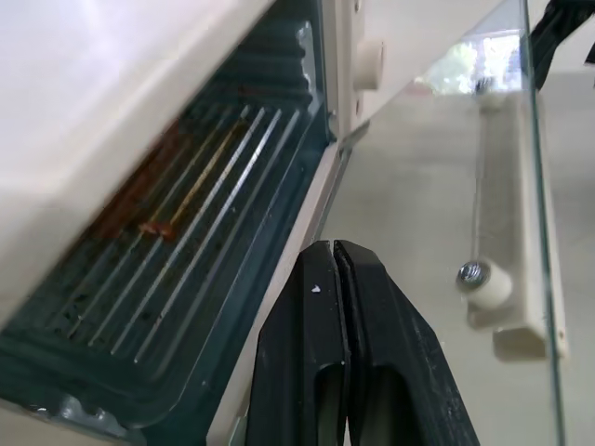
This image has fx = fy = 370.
**Question:** Estimate depth: the point at (250, 122).
**Answer:** 269 millimetres.

**Question:** Looking at this photo, what's the depth of the point at (356, 45)?
**Answer:** 256 millimetres.

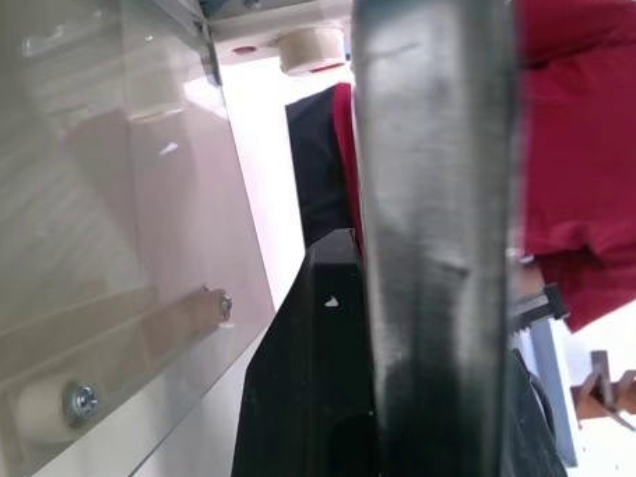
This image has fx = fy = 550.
**Question:** Estimate depth: the point at (246, 428).
**Answer:** 64 millimetres.

**Question:** Looking at this photo, what's the depth of the point at (256, 414)?
**Answer:** 64 millimetres.

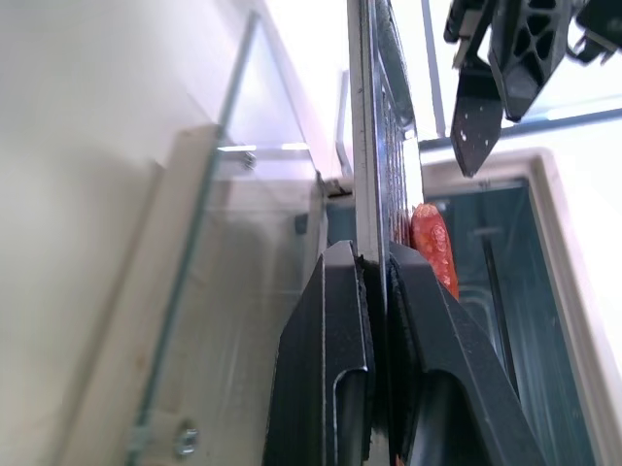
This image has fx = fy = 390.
**Question:** Estimate depth: the point at (141, 230).
**Answer:** 171 millimetres.

**Question:** Looking at this photo, what's the depth of the point at (393, 430)?
**Answer:** 65 millimetres.

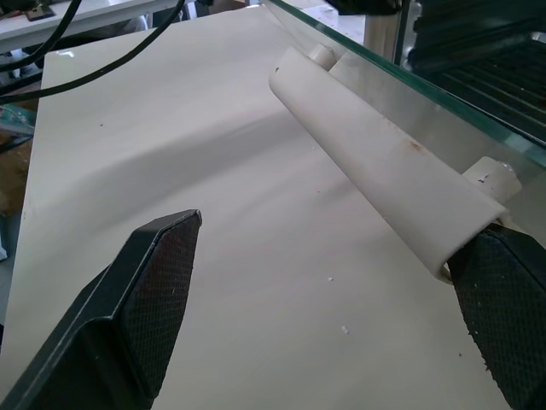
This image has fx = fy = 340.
**Question:** Estimate depth: the point at (155, 314).
**Answer:** 69 millimetres.

**Question:** Looking at this photo, what's the depth of the point at (514, 227)?
**Answer:** 81 millimetres.

